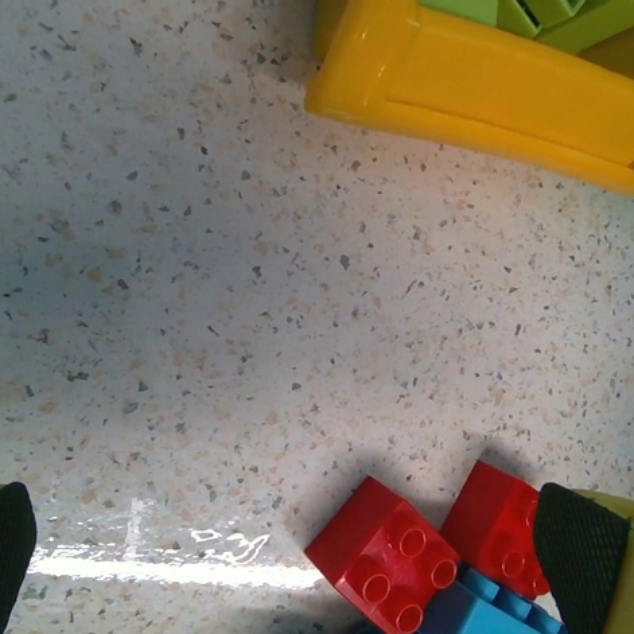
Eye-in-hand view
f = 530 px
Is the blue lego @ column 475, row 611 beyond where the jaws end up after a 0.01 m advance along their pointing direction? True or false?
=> True
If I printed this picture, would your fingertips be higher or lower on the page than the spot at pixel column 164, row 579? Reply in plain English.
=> The fingertips are higher in the picture.
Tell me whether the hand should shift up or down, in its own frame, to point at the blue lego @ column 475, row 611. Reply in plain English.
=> For pointing at the blue lego @ column 475, row 611, the required vertical shift in the gripper's frame is down.
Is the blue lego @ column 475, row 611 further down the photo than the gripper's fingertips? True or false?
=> True.
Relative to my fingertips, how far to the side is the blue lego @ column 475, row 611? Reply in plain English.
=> Compared with the fingertips, the blue lego @ column 475, row 611 sits off to the side by 0.054 m to the right.
